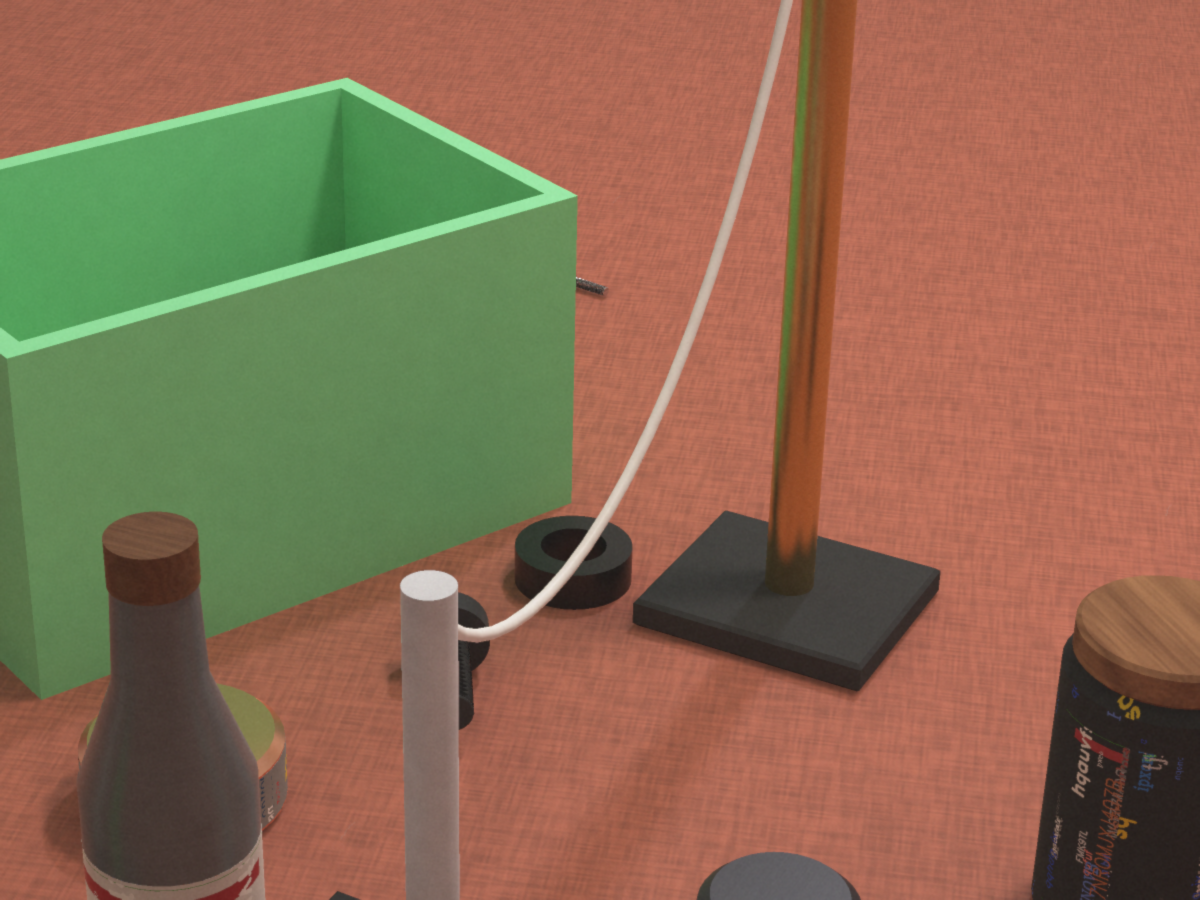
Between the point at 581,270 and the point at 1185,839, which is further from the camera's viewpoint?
the point at 581,270

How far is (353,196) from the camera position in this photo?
4.401ft

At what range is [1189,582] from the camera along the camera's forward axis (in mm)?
959

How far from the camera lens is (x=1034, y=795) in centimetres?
106.6

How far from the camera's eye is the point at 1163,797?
922mm

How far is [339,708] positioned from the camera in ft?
3.645

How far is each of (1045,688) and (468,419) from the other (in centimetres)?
30.3

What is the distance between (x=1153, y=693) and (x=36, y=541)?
479 millimetres

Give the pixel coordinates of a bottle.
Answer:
(165, 737)

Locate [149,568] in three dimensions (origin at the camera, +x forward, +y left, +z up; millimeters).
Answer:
(776, 140, -37)

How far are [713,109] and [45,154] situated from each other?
0.665 metres

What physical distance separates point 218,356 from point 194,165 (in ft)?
0.699

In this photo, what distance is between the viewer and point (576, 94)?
1.803 m

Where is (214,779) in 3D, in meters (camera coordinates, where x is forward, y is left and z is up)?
(0.811, 0.126, -0.107)

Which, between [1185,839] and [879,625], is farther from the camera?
[879,625]

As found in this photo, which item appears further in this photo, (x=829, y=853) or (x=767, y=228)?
(x=767, y=228)

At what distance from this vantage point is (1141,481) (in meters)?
1.312

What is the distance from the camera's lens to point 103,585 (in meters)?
1.108
